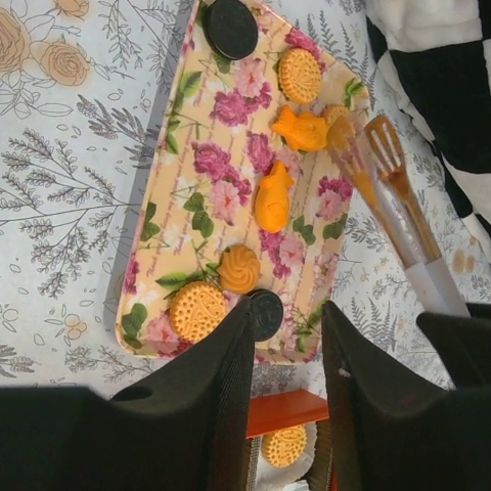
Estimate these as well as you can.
1. Judging by the image, which way, down or up, should the floral tray at pixel (219, 147) go to reach the black cookie at pixel (228, 30)?
Up.
2. To bring the floral tray at pixel (219, 147) to the orange cookie at pixel (298, 65), is the motion to the right or to the left in the image?
Right.
3. Toward the floral tray at pixel (219, 147) in the image: is the orange cookie at pixel (298, 65) moved up or down?
Down.
4. Is rightward gripper motion going to take it away from the black cookie at pixel (228, 30)? Yes or no?
Yes.
5. Would the fingertips move past the floral tray at pixel (219, 147) with the gripper advancing 0.38 m? Yes or no?
Yes.
